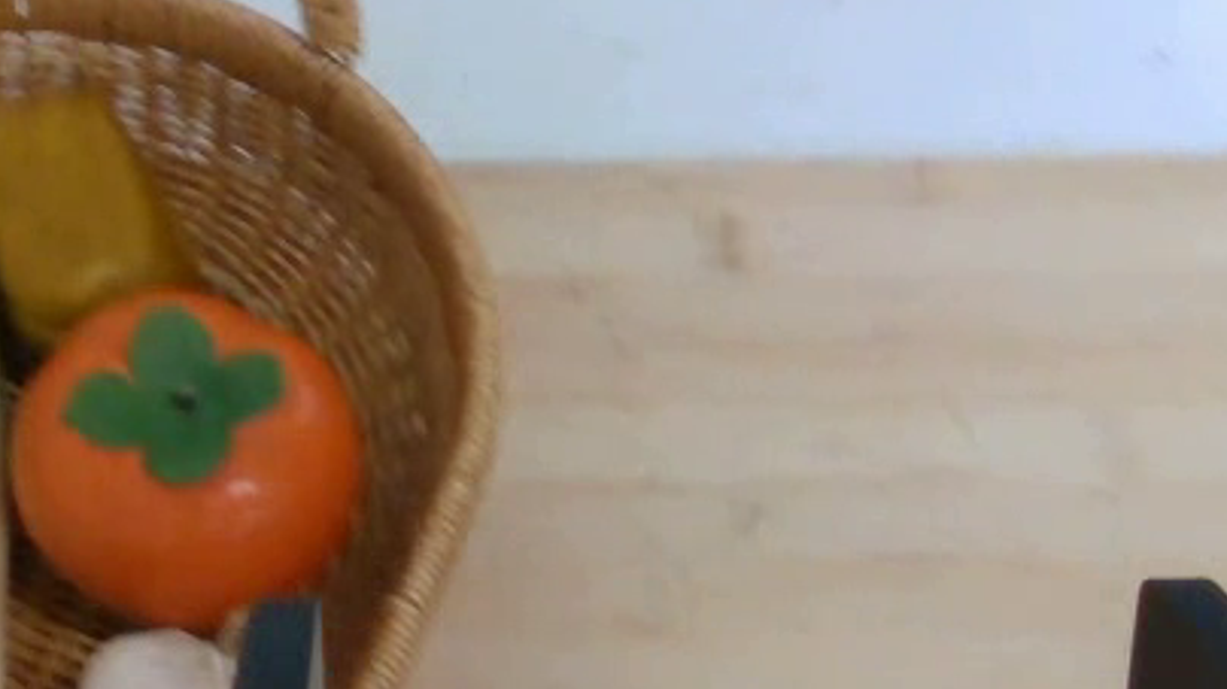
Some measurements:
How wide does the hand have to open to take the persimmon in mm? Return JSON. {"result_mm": 89}
